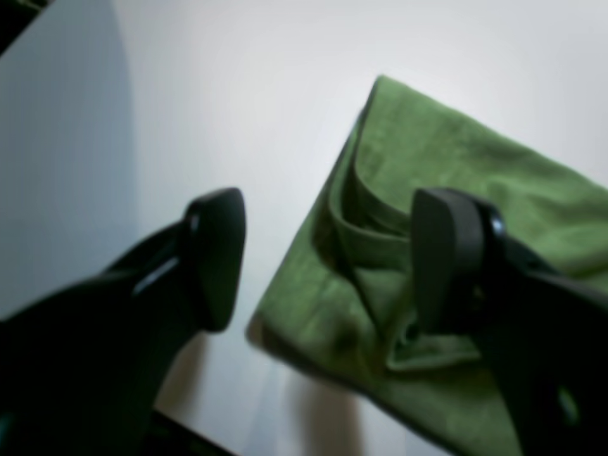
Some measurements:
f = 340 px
Prompt: Looking at this photo, is point <219, 415> or the t-shirt seen at <489, 171> farther from where the picture was taken? Tell me briefly.
Response: The t-shirt seen at <489, 171>.

Prompt: Can you tell if point <249, 166> is more than 9 cm away from the camera? Yes or no?
Response: yes

Prompt: Could you estimate how far point <379, 80> is from the camera? Answer in a sentence.
Response: It's about 19.8 cm away.

Prompt: Which has more distance from the camera: point <425, 25> or point <26, 277>? Answer in a sentence.
Response: The farther one is point <425, 25>.

Prompt: How far is point <368, 424> from where the picture was taken? Tell me briefly.
Response: Estimated at 14.9 cm.

